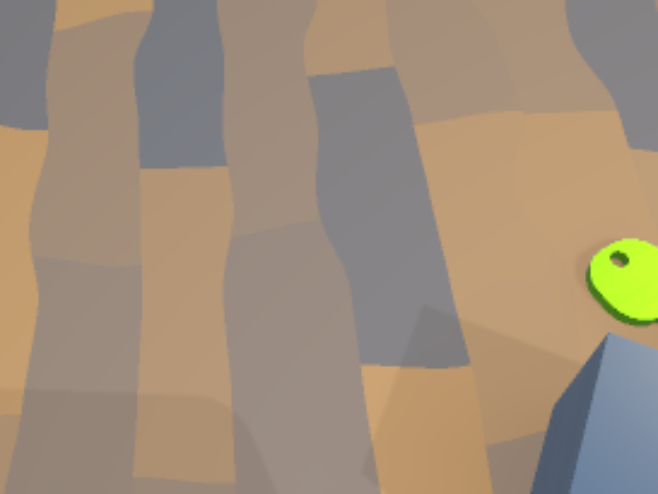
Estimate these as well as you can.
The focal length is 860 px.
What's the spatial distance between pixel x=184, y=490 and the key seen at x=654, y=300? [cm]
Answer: 10.6 cm
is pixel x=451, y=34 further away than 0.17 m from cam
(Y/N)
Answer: Y
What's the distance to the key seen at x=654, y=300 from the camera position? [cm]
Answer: 19.4 cm
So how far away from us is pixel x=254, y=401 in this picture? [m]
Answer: 0.182 m
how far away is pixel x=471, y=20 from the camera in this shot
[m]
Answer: 0.238 m
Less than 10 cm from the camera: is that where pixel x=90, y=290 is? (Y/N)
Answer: N
